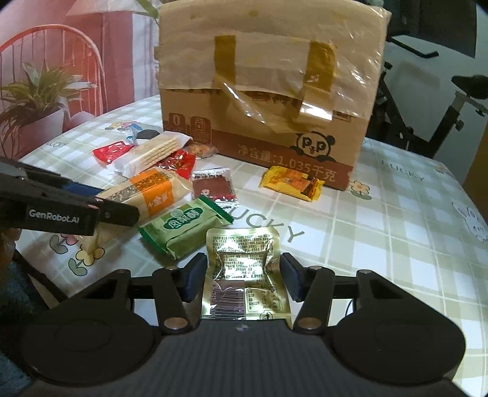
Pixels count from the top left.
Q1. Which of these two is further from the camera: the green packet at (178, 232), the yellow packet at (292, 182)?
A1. The yellow packet.

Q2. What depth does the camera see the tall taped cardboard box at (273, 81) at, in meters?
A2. Around 0.218 meters.

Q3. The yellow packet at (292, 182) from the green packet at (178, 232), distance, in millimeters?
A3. Around 134 millimeters.

